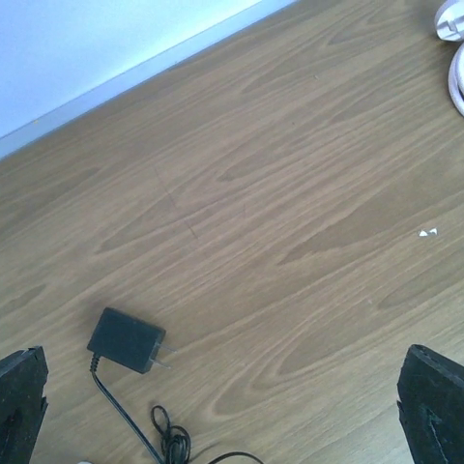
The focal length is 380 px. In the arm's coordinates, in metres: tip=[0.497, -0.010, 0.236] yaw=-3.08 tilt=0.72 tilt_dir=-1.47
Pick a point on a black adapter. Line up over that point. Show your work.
Black adapter: pixel (128, 340)
Going straight down, the gripper lands at: (232, 352)
Error right in the image ≈ -0.079 m
Error up in the image ≈ 0.010 m
Image right, in the arm's axes = (cos(yaw), sin(yaw)) = (cos(-3.08), sin(-3.08)) = (-0.998, -0.062)
Image up, in the arm's axes = (-sin(yaw), cos(yaw)) = (0.062, -0.998)
Move = error right × image right + error up × image up = -0.079 × (-0.998, -0.062) + 0.010 × (0.062, -0.998) = (0.079, -0.005) m
Goal = tip + move = (0.497, -0.010) + (0.079, -0.005) = (0.576, -0.015) m
Distance to move = √(0.079² + (-0.005)²) = 0.079 m
Lined up before moving (within 0.02 m)? 0.079 ≥ 0.02, so no
